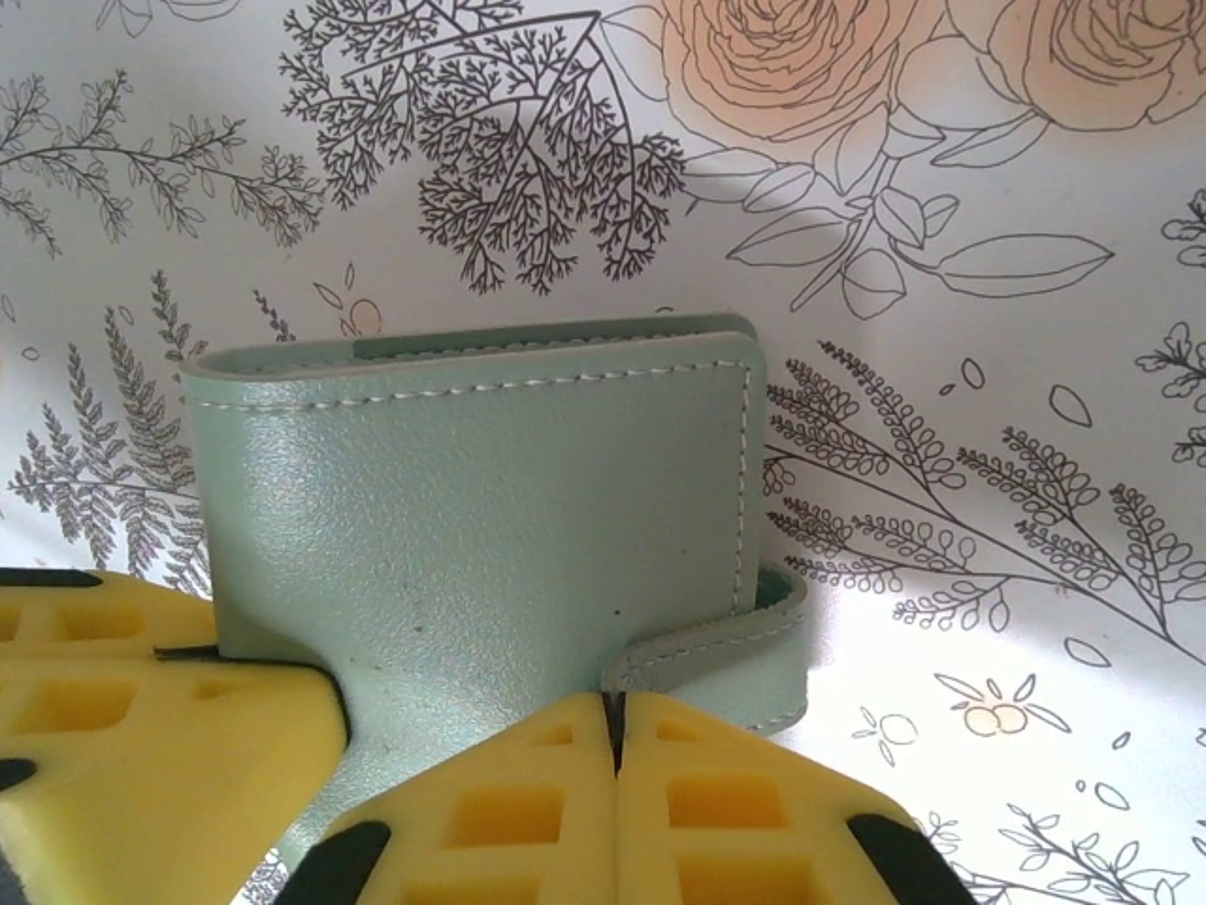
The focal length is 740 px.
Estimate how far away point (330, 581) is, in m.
0.094
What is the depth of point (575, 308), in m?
0.125
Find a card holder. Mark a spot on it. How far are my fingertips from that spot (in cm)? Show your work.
Where the fingertips would meet: at (617, 732), depth ≈ 9.3 cm
Card holder: at (479, 523), depth ≈ 9.4 cm
Forward = object depth - fingertip depth = 9.4 - 9.3 = 0.1 cm
Right of the fingertips ≈ -1.8 cm
Down from the fingertips ≈ -2.7 cm
Straight-line distance = √(forward² + right² + down²) = √(0.1² + (-1.8)² + (-2.7)²) = 3.2 cm
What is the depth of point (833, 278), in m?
0.108
